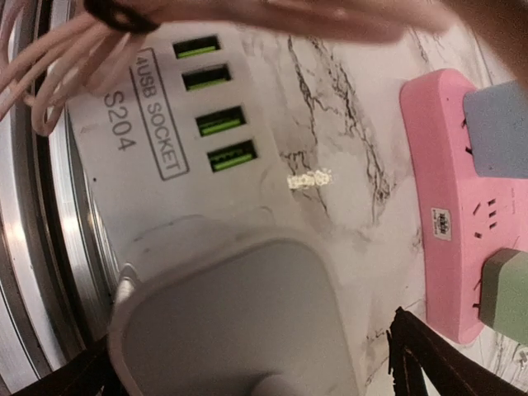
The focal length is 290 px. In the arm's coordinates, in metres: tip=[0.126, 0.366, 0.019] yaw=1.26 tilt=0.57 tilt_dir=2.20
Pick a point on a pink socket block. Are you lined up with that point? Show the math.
Pink socket block: pixel (473, 214)
Spot straight below the gripper: (248, 325)
Error right in the picture ≈ 0.104 m
Error up in the picture ≈ 0.041 m
Picture right, in the arm's axes = (cos(yaw), sin(yaw)) = (cos(1.26), sin(1.26)) = (0.306, 0.952)
Picture up, in the arm's axes = (-sin(yaw), cos(yaw)) = (-0.952, 0.306)
Move = error right · picture right + error up · picture up = 0.104 · (0.306, 0.952) + 0.041 · (-0.952, 0.306) = (-0.007, 0.112) m
Goal = tip + move = (0.126, 0.366) + (-0.007, 0.112) = (0.119, 0.478) m
Length of the move = √((-0.007)² + 0.112²) = 0.112 m
Lined up (within 0.02 m)? 0.112 ≥ 0.02, so no
